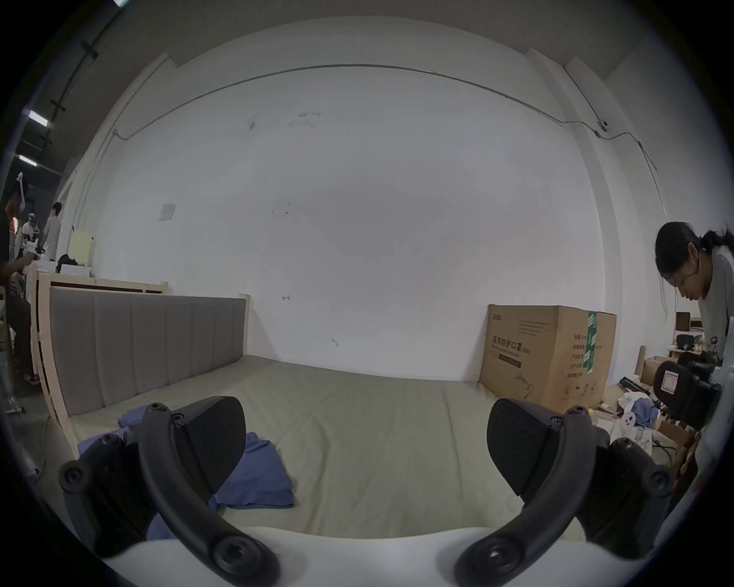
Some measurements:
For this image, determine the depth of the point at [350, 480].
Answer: 1.2 ft.
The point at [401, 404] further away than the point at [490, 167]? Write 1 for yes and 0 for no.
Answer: 0
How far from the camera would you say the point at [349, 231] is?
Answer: It's roughly 4.2 ft from the lens.
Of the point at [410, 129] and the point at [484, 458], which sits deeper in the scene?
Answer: The point at [410, 129] is farther.
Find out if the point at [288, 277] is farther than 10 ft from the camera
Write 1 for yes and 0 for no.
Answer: 0
